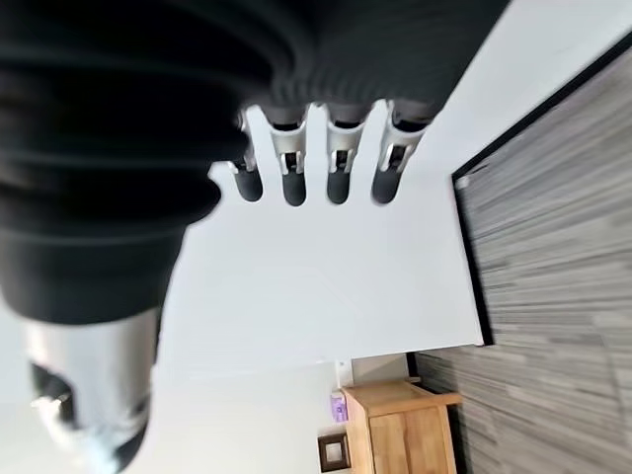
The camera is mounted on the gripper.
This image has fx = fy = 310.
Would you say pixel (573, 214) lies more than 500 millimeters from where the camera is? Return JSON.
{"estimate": true}
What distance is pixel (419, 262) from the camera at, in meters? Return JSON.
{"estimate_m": 1.04}
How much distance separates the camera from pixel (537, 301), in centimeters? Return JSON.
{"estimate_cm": 88}
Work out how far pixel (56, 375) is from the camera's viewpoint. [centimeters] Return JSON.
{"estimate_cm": 7}
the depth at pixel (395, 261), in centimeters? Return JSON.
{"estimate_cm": 103}
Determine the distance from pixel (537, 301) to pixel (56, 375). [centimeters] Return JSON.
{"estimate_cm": 109}
